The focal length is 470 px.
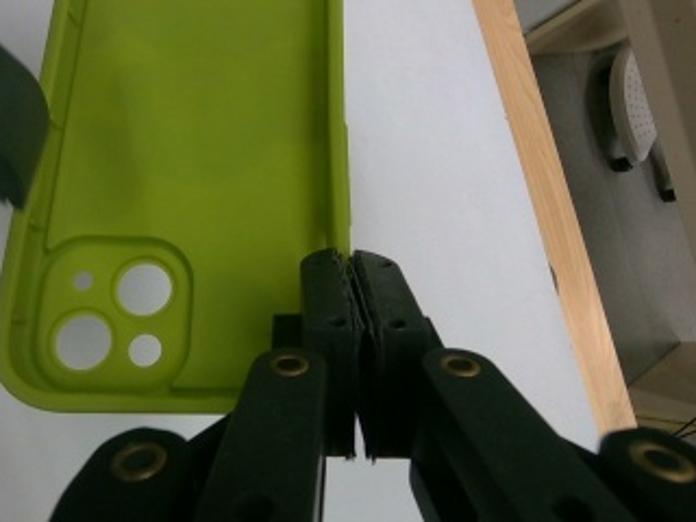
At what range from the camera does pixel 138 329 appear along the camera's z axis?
0.09 metres

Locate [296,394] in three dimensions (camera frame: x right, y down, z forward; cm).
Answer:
(-0.7, 1.7, 6.1)

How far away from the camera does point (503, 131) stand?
0.41 m

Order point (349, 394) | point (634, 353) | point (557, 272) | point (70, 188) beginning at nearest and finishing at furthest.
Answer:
point (349, 394) → point (70, 188) → point (557, 272) → point (634, 353)

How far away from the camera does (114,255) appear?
0.09 metres

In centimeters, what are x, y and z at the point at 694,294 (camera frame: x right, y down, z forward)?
(135.8, 13.3, 198.9)

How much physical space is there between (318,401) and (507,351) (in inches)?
13.31

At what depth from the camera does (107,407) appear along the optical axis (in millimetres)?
79

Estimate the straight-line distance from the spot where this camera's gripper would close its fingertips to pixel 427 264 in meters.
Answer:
0.23

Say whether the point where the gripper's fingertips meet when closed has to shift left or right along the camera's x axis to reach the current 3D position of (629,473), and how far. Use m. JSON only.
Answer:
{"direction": "right", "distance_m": 0.032}

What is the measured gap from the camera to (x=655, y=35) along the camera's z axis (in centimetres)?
124.2

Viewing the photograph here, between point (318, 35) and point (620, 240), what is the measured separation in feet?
6.23

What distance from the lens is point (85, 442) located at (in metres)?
0.20

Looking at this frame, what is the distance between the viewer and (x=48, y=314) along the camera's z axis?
0.09 m

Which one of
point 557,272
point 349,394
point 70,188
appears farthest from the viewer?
point 557,272

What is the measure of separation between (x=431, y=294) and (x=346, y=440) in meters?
0.27

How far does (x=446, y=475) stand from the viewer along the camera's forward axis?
2.57 inches

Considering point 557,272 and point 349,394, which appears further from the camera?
point 557,272

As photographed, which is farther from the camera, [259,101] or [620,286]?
[620,286]

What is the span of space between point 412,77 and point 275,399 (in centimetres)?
33.8

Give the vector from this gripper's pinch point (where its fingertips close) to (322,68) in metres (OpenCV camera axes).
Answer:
(-0.004, -0.053, 0.001)

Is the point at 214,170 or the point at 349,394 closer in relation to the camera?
the point at 349,394

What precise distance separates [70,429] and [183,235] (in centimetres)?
16.2

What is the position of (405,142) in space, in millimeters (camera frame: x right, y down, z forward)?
(40, -84, 342)

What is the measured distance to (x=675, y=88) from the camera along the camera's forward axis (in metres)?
1.24

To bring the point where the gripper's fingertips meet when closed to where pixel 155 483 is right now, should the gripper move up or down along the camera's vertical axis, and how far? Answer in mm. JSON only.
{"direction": "down", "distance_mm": 18}

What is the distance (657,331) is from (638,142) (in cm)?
67.4
